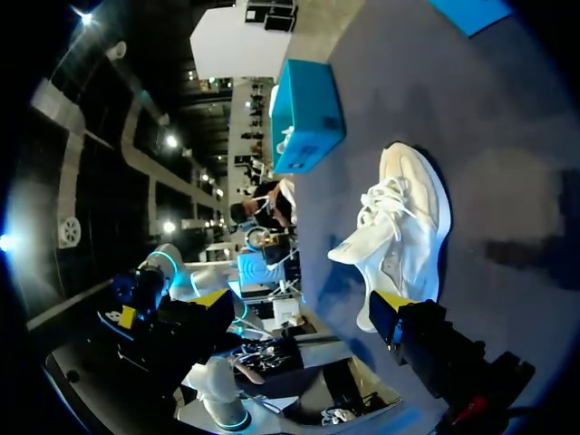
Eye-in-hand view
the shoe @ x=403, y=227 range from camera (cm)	20.9
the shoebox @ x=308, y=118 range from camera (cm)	43.6
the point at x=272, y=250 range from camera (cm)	278.9
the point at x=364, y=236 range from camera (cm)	21.5
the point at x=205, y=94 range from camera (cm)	549.3
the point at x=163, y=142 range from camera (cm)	531.1
